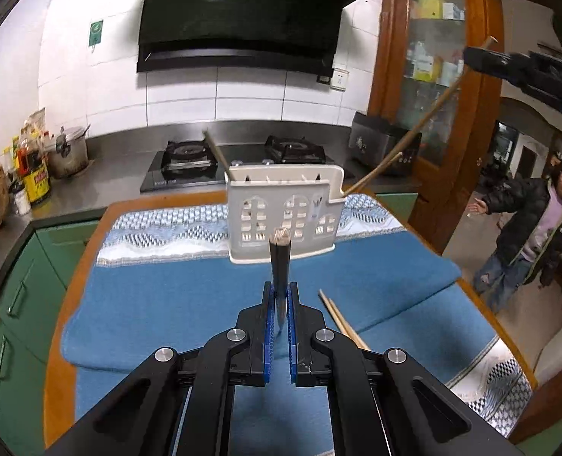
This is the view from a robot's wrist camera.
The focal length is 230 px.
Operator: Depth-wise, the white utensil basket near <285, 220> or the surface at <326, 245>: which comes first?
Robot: the white utensil basket near <285, 220>
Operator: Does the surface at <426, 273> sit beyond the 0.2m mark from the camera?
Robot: yes
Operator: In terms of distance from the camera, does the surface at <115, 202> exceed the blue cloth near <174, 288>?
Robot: yes
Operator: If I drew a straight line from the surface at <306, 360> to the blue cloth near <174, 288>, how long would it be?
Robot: around 30.0cm
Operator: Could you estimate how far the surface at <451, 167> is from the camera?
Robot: around 77.4cm
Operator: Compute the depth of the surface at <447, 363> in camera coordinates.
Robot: around 23.6cm
